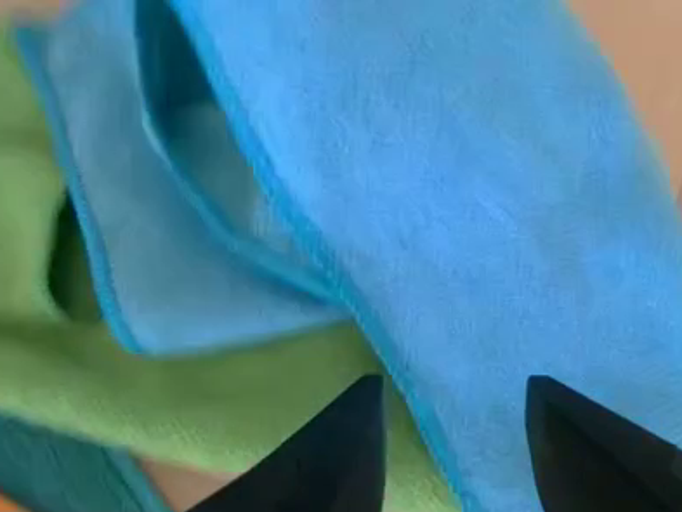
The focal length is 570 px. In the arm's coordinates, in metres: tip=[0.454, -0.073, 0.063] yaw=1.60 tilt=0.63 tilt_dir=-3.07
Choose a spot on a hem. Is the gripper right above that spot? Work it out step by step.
Hem: at (436, 455)
Spot straight below the gripper: (430, 425)
Gap right in the image: about 0.002 m
Gap up in the image: about -0.008 m
Image right, in the arm's axes = (cos(yaw), sin(yaw)) = (cos(1.60), sin(1.60)) = (-0.029, 1.000)
Image up, in the arm's axes = (-sin(yaw), cos(yaw)) = (-1.000, -0.029)
Move = gap right * image right + gap up * image up = 0.002 * (-0.029, 1.000) + (-0.008) * (-1.000, -0.029) = (0.008, 0.002) m
Target = tip + move = (0.454, -0.073) + (0.008, 0.002) = (0.462, -0.071) m
Length of the move = sqrt(0.008^2 + 0.002^2) = 0.008 m
Lined up (within 0.02 m)? 0.008 < 0.02, so yes
